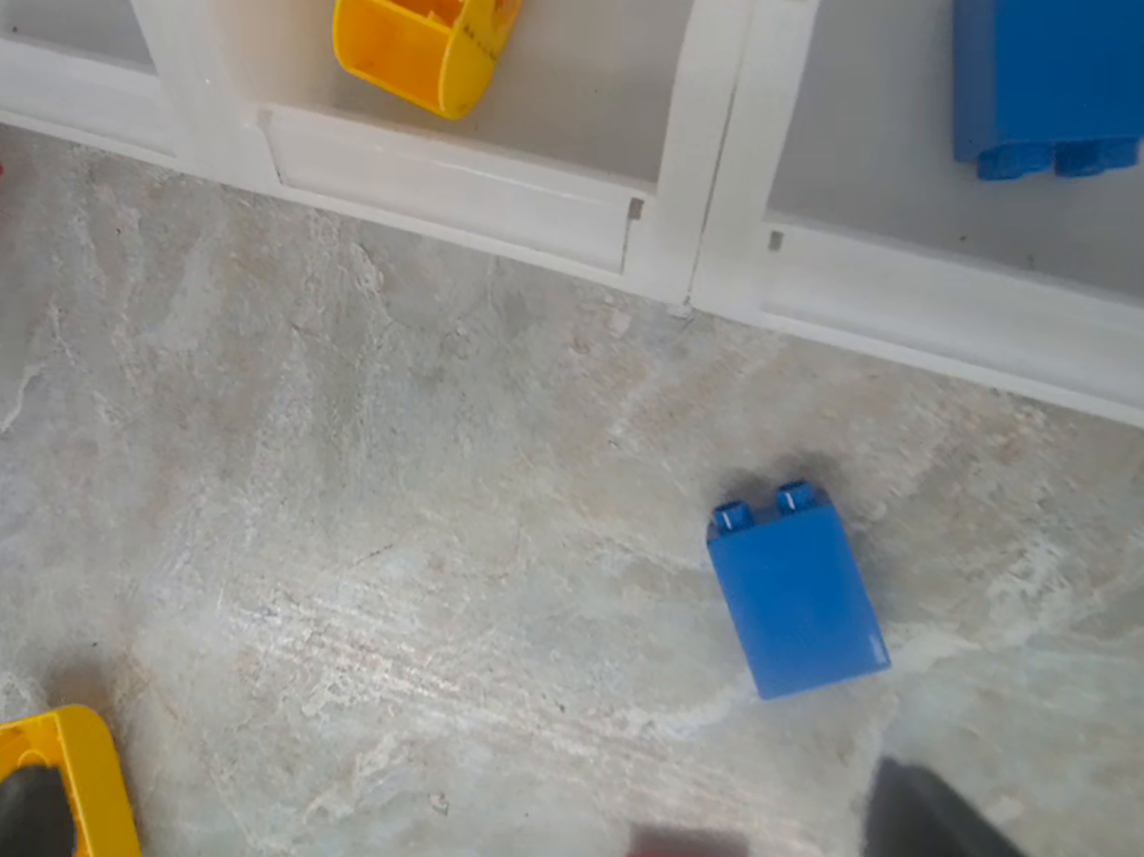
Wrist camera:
Query: From the camera's view, to catch the blue block at (790, 580) before it topples sideways into the blue lego at (1065, 23), put the support on its right or left side?
Result: right
Query: Compared with the blue lego at (1065, 23), which side edge of the frame is the blue block at (790, 580) closer to, left or right?
Result: left
Query: If you rotated this photo by 180 degrees, would the blue block at (790, 580) be the higher of the two, compared with the blue lego at (1065, 23)?
Result: yes
